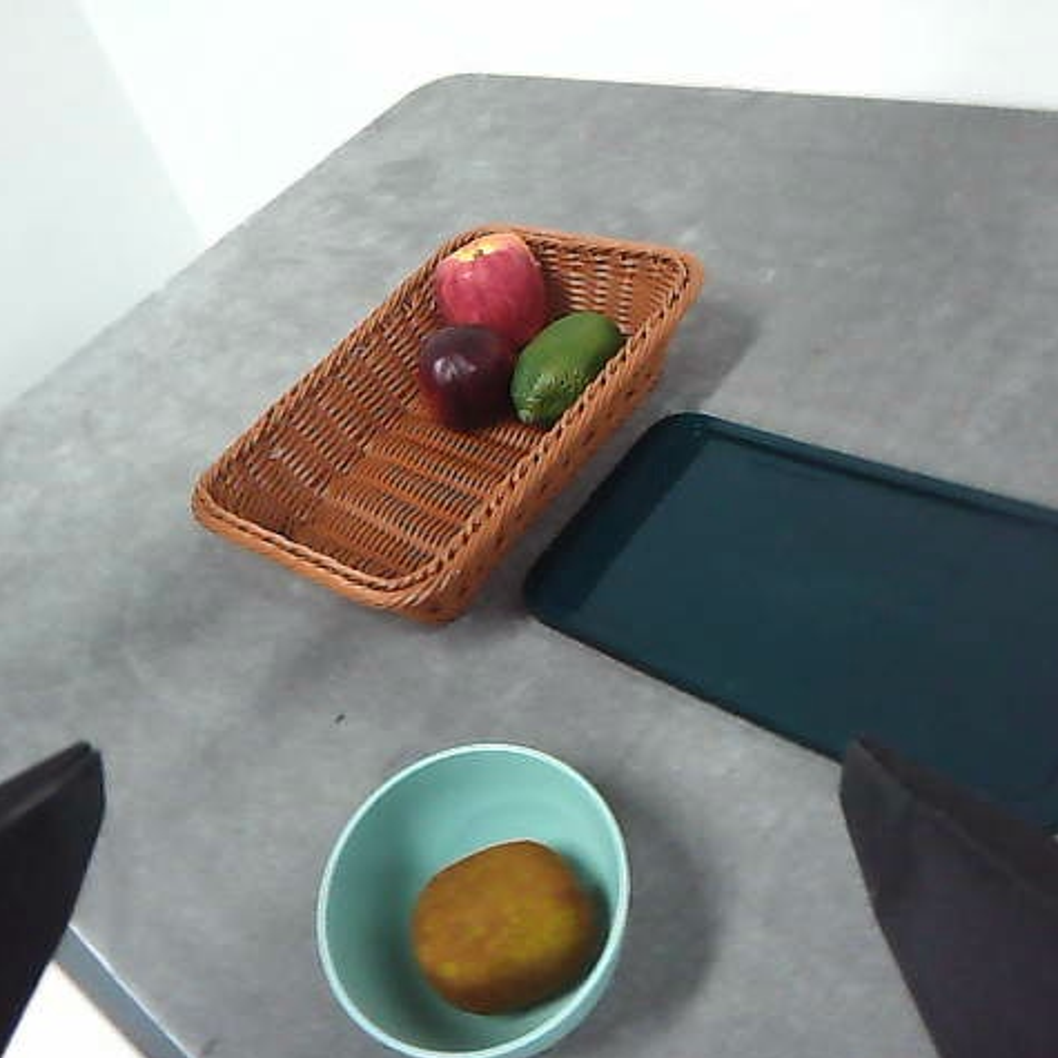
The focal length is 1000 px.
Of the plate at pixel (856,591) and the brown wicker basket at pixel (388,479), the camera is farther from the brown wicker basket.
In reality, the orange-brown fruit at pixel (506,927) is 7.0 centimetres wide.
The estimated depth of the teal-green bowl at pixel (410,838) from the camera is 42.3 centimetres.
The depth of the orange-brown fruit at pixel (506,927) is 37.6 centimetres.
